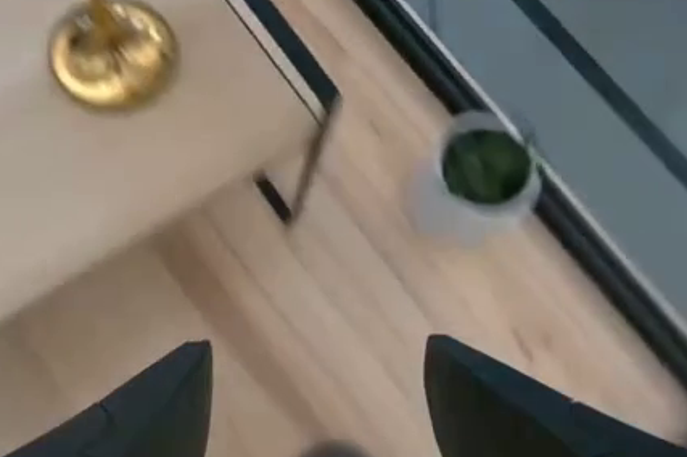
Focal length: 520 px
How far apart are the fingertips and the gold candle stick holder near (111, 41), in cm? 22.9
